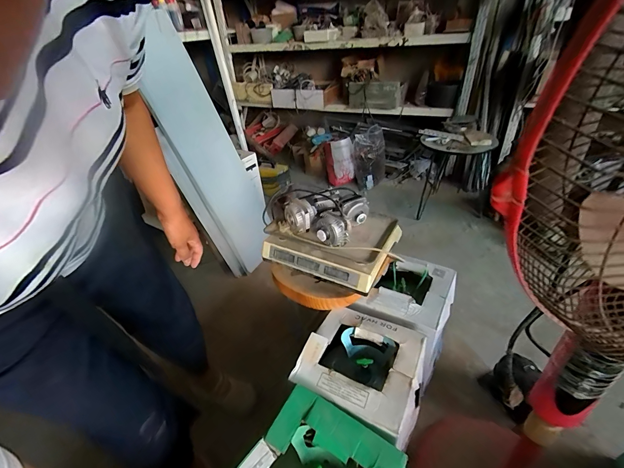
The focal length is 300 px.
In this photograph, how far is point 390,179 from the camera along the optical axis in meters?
2.323

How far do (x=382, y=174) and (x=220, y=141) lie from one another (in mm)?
1218

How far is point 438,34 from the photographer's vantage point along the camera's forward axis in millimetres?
1751

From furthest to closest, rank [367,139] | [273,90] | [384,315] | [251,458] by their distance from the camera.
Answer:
[273,90], [367,139], [384,315], [251,458]

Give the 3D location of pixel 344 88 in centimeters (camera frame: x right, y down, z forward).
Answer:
(24.7, -111.9, 229.7)

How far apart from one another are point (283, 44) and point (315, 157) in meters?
0.831

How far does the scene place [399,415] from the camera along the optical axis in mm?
580

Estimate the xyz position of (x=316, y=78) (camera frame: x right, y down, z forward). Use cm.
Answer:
(3.3, -125.8, 242.1)

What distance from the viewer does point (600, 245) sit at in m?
0.222

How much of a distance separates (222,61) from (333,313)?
2349mm

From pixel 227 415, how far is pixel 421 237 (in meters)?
1.327

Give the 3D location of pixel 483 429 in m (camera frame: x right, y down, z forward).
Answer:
(0.510, 0.582, 0.890)

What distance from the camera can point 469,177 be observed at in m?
2.065

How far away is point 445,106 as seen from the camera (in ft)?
6.703

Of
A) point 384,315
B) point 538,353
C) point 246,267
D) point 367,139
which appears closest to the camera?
point 384,315

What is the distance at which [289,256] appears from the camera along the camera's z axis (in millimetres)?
843

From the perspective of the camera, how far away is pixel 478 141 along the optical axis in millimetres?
1571

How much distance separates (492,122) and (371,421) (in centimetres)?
218.4

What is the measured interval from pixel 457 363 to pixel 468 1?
1775mm

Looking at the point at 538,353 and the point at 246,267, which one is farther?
the point at 246,267

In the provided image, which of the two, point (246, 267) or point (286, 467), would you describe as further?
point (246, 267)

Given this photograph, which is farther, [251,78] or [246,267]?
[251,78]

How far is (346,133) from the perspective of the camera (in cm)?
272.5
